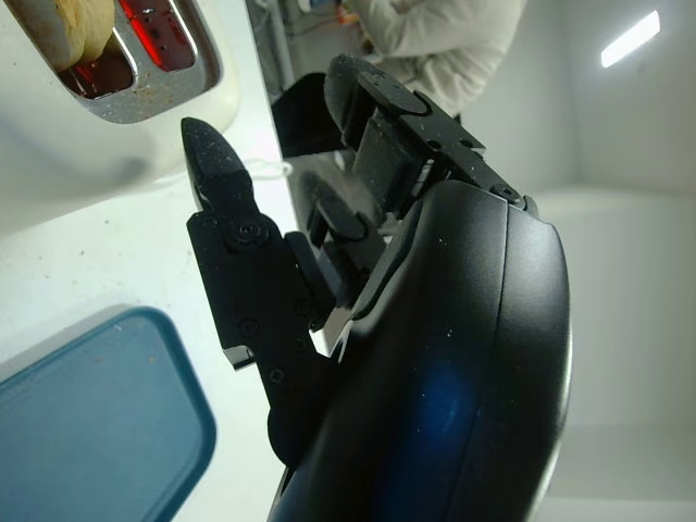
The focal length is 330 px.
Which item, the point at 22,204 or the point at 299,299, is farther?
the point at 22,204

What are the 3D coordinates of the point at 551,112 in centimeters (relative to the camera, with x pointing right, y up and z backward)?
(191.2, 126.9, -288.1)

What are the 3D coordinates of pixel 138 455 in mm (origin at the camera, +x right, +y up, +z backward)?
(-151, -152, -246)

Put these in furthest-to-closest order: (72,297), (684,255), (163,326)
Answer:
1. (684,255)
2. (163,326)
3. (72,297)

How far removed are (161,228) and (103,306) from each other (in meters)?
0.086

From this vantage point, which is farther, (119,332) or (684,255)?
(684,255)

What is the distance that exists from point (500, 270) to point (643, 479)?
4.079 m

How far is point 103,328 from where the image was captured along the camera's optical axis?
23.6 cm

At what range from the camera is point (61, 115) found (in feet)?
0.273

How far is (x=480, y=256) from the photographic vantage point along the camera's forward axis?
0.214 ft

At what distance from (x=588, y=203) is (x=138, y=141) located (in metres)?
3.360

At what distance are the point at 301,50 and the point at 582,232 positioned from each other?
107.04 inches

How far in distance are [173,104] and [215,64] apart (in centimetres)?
4.1

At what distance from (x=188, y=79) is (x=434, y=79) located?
1.137 m

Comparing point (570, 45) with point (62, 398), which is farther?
point (570, 45)

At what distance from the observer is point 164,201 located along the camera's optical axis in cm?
30.8

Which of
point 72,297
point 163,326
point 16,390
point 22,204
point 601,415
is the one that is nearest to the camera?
point 22,204

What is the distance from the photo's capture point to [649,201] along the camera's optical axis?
2.535 meters

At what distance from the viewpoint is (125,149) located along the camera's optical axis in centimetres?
10.0

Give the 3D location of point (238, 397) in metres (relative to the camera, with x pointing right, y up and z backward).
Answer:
(-0.109, -0.158, -0.363)

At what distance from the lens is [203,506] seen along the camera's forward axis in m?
0.298

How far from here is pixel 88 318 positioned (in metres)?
0.231

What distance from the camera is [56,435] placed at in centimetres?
19.8
